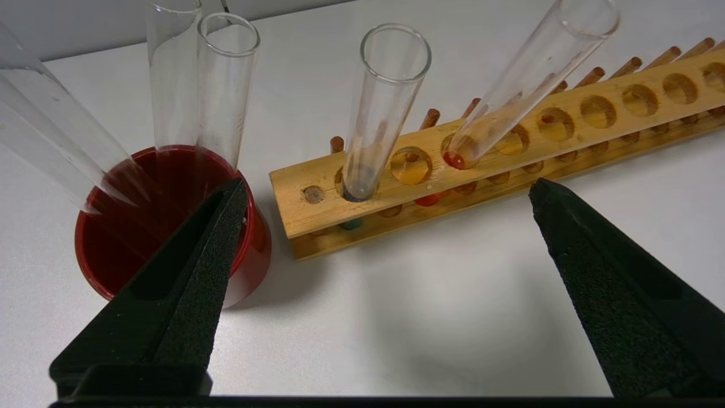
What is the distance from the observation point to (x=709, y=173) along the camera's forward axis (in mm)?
308

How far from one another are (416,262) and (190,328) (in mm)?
202

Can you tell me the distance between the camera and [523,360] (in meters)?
0.249

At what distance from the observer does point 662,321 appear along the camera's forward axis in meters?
0.069

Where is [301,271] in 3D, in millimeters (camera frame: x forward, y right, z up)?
(258, -40, -49)

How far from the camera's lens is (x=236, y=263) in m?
0.178

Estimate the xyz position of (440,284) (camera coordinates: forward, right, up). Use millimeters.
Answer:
(263, 59, -60)

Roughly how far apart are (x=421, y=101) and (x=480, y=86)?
5.5 cm

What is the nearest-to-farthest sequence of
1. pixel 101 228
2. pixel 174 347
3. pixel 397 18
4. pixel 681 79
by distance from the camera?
pixel 174 347 → pixel 101 228 → pixel 681 79 → pixel 397 18

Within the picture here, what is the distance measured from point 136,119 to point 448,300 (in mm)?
275

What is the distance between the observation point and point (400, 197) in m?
0.185

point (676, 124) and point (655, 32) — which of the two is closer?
point (676, 124)

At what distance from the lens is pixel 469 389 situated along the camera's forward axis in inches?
9.46

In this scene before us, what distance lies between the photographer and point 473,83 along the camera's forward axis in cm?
31.5

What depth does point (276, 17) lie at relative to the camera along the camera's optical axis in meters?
0.323

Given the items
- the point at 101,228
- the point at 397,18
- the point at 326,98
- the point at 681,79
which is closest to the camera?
the point at 101,228

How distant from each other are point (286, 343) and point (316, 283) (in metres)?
0.044

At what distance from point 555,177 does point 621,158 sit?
0.197ft

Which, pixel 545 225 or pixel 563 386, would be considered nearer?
pixel 545 225

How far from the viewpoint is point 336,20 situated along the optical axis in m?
0.327

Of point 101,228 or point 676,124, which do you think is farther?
point 676,124

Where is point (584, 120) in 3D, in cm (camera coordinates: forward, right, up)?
(20.8, 12.9, 4.6)

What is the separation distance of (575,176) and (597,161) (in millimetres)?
19
